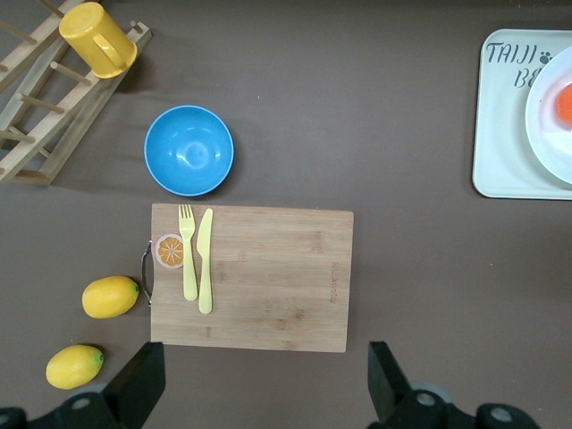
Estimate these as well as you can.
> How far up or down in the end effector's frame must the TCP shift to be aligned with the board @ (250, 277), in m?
down 0.070 metres
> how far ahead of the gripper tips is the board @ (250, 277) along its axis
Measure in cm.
40.1 centimetres
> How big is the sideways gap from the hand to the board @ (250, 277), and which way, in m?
left 0.053 metres
